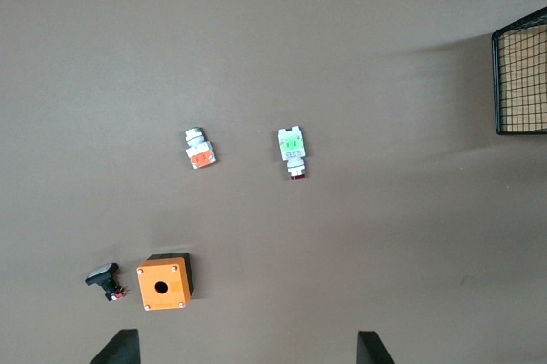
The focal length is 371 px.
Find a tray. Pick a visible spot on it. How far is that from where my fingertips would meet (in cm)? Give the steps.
Where the fingertips would meet: at (248, 352), depth ≈ 16.4 cm
Tray: at (534, 71), depth ≈ 52.6 cm
Forward = object depth - fingertip depth = 52.6 - 16.4 = 36.2 cm
Right of the fingertips ≈ 38.9 cm
Down from the fingertips ≈ -26.6 cm
Distance = √(forward² + right² + down²) = √(36.2² + 38.9² + (-26.6)²) = 59.4 cm
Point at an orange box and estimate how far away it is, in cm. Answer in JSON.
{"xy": [162, 282], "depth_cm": 61.5}
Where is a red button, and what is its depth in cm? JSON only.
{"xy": [292, 151], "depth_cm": 58.9}
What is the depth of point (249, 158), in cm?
62.3
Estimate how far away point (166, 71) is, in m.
0.598
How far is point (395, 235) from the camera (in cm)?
64.2
